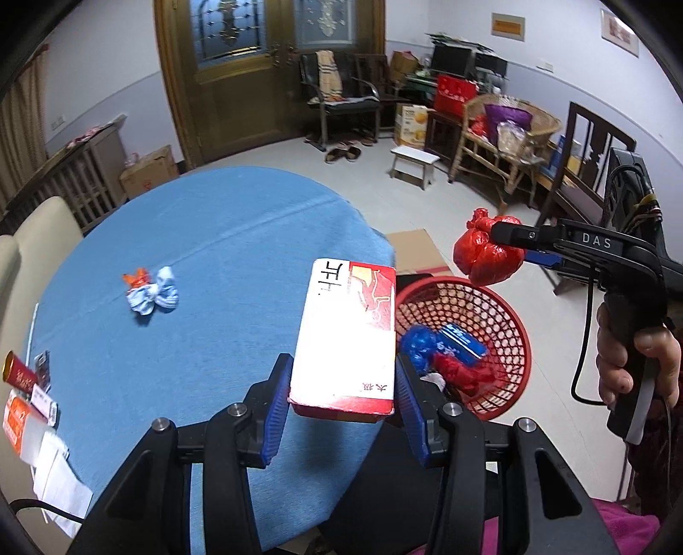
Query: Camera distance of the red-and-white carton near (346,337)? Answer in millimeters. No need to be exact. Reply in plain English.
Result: I'd say 112 millimetres.
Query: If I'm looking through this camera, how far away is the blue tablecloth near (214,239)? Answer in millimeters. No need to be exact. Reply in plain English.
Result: It's roughly 410 millimetres from the lens.
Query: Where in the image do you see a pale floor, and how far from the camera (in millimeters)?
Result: (427,205), 1520 millimetres
